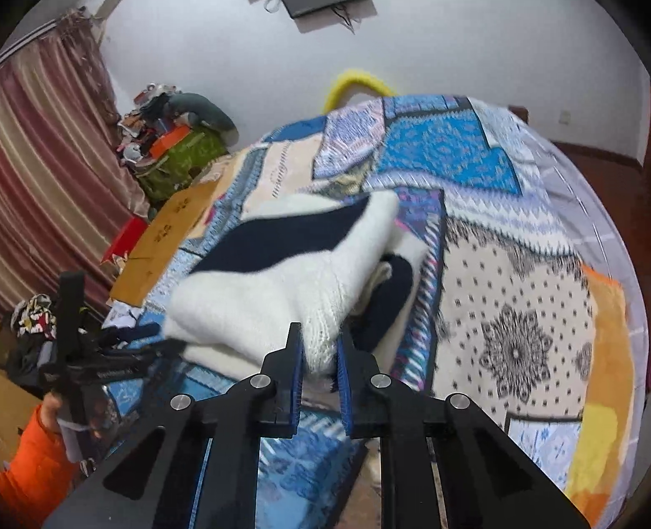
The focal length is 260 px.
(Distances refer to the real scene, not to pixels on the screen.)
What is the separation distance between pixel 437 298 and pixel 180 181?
1.690m

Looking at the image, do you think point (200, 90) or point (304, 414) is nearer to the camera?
point (304, 414)

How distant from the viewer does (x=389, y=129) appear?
0.538 meters

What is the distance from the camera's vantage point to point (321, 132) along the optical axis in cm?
64.9

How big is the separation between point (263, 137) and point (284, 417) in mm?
858

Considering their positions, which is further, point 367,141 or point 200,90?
point 200,90

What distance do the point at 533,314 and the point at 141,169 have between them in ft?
6.758

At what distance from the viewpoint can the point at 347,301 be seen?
5.66 inches

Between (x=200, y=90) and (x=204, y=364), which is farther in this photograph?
(x=200, y=90)

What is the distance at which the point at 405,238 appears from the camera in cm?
24.3

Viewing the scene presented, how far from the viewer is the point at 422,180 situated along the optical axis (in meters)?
0.346

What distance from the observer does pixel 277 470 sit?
5.39 inches

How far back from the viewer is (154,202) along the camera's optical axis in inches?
64.69

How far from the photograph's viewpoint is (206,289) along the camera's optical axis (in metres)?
0.195

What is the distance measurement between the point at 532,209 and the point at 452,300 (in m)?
0.232

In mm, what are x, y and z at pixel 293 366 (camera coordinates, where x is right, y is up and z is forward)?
(-12, -38, 91)

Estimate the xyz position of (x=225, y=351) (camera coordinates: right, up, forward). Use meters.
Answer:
(-0.088, -0.077, 0.207)
